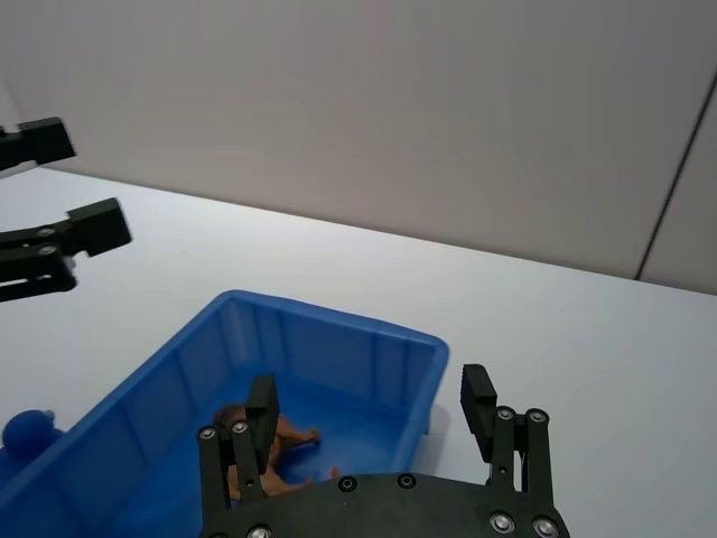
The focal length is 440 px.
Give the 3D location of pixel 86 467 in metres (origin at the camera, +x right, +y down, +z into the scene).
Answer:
(-0.150, 0.111, 0.243)

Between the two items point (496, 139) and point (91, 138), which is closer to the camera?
point (496, 139)

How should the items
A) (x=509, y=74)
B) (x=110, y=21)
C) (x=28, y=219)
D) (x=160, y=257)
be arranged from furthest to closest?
(x=28, y=219) → (x=110, y=21) → (x=160, y=257) → (x=509, y=74)

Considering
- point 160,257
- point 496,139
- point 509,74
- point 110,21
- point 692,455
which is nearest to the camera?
point 692,455

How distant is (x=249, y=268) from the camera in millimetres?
500

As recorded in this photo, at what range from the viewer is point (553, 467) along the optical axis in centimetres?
29.3

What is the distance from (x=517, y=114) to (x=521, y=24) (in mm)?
81

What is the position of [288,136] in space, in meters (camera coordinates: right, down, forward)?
(-0.086, -0.168, 0.555)

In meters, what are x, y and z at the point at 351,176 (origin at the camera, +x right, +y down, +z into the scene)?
(-0.007, -0.116, 0.552)

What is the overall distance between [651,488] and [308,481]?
22.0cm

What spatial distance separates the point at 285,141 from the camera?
561 mm

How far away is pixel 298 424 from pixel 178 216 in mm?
395

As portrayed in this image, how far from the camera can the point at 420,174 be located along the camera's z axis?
51.5 cm

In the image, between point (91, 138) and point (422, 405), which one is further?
point (91, 138)

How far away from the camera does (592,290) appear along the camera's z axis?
45.4 cm

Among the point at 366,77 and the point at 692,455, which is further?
the point at 366,77

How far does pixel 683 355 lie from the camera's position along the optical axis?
374mm

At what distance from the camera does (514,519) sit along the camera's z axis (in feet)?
0.31

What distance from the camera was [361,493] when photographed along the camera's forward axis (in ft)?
0.33

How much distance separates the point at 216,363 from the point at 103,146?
528mm

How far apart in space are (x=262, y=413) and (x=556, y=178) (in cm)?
41.8

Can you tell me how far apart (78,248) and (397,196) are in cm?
41.3

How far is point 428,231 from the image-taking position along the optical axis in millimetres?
552
